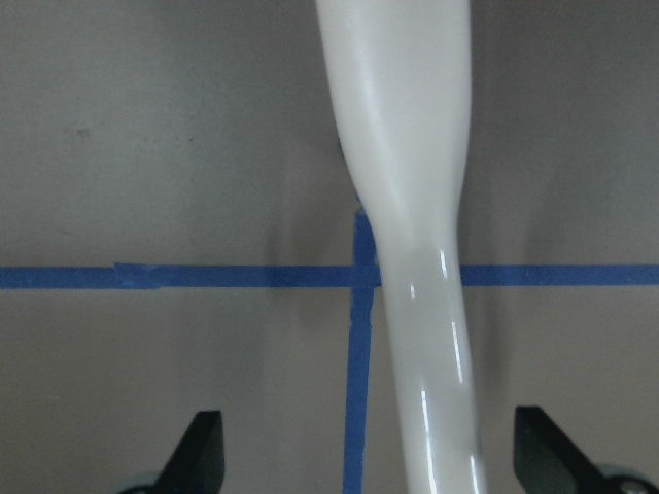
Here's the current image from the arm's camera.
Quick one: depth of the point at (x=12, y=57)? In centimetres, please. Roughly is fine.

16 centimetres

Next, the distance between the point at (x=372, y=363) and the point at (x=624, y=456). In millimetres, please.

147 millimetres

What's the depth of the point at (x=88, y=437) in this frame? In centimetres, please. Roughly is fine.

22 centimetres

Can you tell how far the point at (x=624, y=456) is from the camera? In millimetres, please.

245 millimetres

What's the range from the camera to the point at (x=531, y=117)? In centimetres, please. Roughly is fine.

18 centimetres

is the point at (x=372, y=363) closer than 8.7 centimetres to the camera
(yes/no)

no

